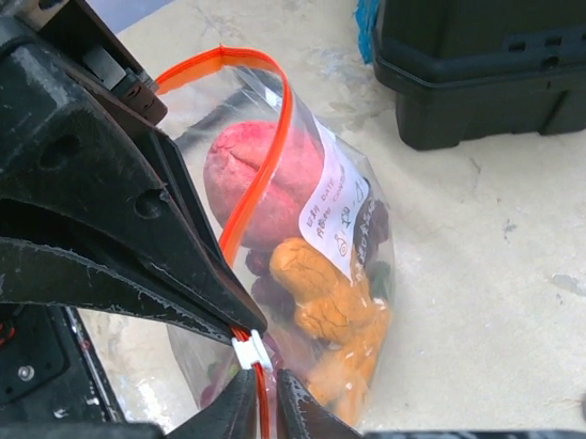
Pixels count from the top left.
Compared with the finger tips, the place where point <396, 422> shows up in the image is lower.
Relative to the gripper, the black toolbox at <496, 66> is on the right.
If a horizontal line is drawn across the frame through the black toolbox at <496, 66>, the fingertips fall below it.
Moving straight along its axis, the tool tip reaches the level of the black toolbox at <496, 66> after 25.1cm.
